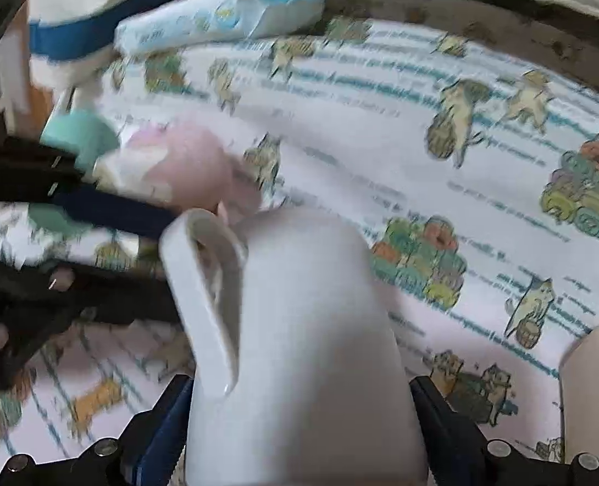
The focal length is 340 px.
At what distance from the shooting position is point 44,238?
0.277 meters

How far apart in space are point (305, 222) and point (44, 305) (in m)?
0.099

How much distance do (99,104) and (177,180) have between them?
32.8cm

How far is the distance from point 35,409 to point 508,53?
0.433m

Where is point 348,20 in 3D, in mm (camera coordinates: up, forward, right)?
(229, 288, 48)

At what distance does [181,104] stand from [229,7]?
130 mm

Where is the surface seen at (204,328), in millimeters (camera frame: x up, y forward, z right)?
(-23, 89, -26)

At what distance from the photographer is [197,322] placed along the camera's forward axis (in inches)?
3.55

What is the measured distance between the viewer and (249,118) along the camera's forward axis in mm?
280

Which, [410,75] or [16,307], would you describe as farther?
[410,75]

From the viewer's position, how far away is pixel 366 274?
0.128 m

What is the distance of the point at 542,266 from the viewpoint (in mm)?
177

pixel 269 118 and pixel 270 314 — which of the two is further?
pixel 269 118

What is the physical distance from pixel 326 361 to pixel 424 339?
134mm

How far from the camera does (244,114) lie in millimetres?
280

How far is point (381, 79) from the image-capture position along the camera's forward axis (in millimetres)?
198

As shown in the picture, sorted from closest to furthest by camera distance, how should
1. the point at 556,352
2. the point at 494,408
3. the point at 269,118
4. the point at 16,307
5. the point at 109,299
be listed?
the point at 16,307 < the point at 109,299 < the point at 494,408 < the point at 556,352 < the point at 269,118

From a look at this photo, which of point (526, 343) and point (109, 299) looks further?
point (526, 343)

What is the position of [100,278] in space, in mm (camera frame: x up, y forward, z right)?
(-9, 89, -60)

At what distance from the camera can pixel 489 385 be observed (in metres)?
0.163

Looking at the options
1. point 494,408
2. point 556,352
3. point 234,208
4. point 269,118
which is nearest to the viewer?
point 494,408

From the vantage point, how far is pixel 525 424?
0.139 meters

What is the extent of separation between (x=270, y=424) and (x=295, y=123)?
22.7 centimetres
